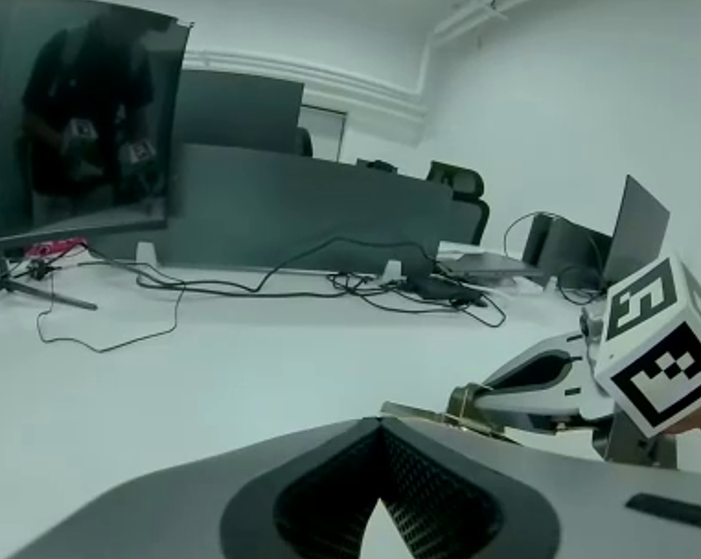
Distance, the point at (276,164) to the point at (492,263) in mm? They're about 588mm apart.
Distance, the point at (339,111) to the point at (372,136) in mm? They're about 550mm apart.
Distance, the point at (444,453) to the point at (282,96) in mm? They're about 812mm apart.
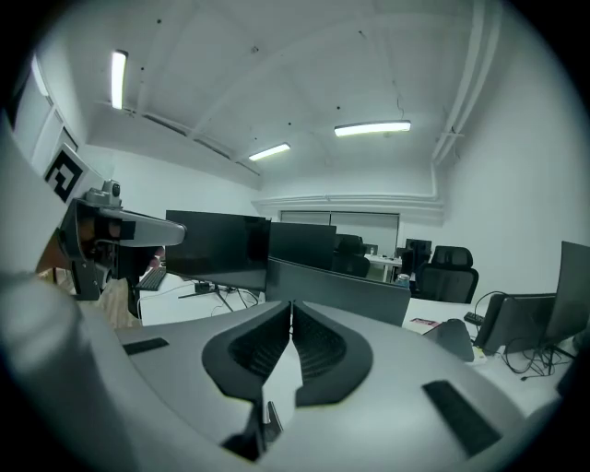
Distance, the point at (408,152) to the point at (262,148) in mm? They're about 3692mm apart.
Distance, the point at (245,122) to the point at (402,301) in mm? They're about 3786mm apart.
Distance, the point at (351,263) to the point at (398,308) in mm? They're about 794mm apart.
